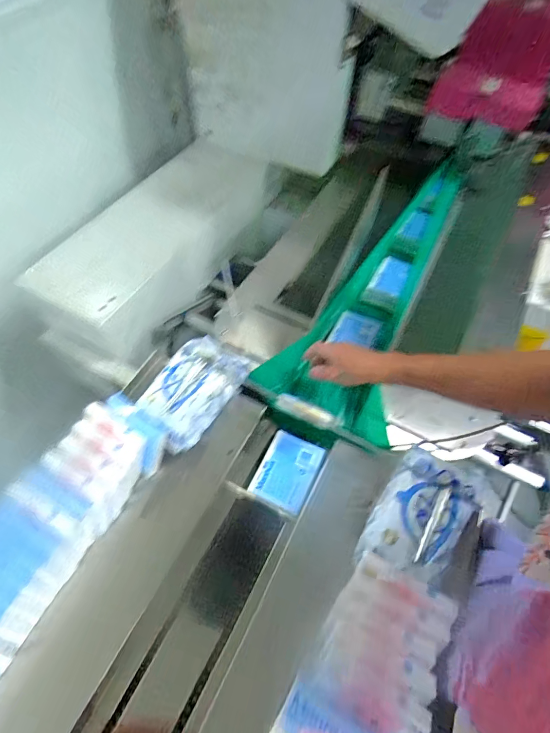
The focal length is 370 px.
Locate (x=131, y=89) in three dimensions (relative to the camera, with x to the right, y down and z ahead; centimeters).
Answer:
(-45.7, -88.0, 117.5)

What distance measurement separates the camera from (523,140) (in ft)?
2.772

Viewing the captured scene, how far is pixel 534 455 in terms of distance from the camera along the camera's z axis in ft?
2.902

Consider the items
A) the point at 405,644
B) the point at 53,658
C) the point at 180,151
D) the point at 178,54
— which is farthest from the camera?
the point at 180,151

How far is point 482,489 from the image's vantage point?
1.284 metres

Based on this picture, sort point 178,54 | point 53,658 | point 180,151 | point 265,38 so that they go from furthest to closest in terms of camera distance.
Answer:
point 180,151 → point 178,54 → point 265,38 → point 53,658

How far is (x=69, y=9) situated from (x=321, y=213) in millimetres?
894

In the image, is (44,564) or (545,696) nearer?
(545,696)

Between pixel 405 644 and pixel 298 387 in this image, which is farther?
pixel 298 387

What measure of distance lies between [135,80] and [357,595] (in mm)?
1463

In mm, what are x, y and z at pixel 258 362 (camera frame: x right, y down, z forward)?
(-36, -9, 789)

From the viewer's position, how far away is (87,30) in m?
1.055

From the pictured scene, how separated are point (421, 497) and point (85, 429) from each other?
1.642 ft

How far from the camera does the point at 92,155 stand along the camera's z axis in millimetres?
1360

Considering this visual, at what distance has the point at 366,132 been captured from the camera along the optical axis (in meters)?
1.184

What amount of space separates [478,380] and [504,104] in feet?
3.335

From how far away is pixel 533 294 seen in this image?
1044mm

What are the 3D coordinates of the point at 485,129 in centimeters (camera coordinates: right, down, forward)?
(50.3, -56.6, 88.2)

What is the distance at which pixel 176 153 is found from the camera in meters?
1.368

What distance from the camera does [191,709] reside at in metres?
0.510

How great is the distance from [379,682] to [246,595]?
237 mm

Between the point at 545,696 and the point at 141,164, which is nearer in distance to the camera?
the point at 545,696

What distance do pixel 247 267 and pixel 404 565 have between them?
945mm
